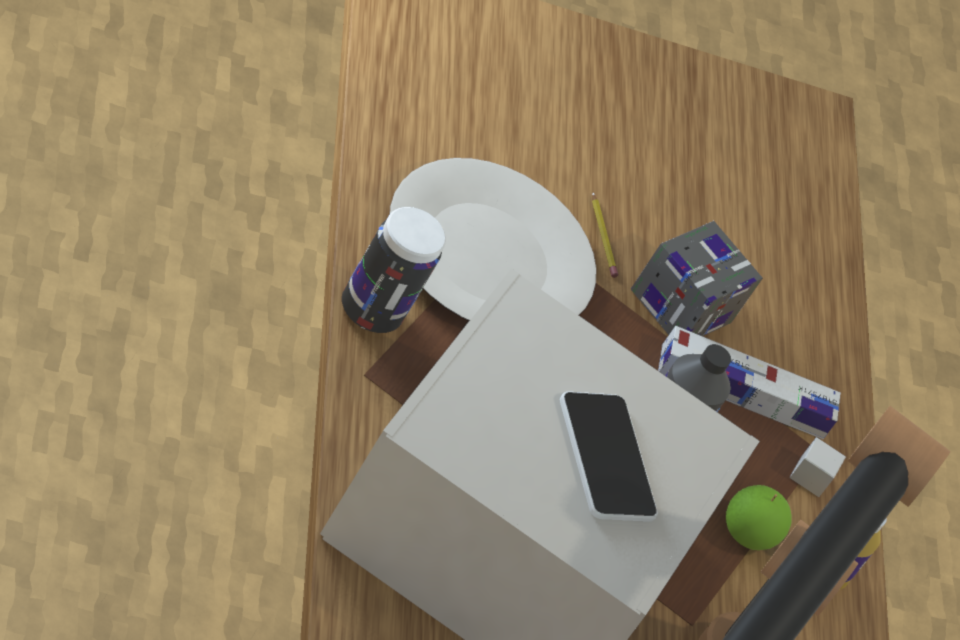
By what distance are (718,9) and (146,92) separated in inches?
42.97

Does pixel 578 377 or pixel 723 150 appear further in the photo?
pixel 723 150

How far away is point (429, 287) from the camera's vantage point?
12.212 feet

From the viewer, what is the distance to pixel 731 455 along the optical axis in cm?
351.3

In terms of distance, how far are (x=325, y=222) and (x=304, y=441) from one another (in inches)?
16.30

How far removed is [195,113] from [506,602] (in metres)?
1.860

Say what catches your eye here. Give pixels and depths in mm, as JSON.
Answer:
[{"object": "box", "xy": [696, 281], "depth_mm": 3790}]

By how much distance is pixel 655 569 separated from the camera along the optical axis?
11.084ft

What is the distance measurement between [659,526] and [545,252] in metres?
0.519

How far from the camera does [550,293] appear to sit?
3801 mm

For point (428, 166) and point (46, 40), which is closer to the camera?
point (428, 166)

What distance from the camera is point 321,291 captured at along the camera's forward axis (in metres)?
4.997

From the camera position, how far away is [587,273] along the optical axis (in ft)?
12.560

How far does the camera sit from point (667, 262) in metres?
3.808

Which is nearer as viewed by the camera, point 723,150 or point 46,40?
point 723,150

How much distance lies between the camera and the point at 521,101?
3.988 m

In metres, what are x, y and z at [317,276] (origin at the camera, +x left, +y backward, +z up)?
(0.233, -5.012, 0.062)

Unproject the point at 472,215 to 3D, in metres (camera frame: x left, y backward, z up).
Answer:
(0.008, -3.835, 0.115)
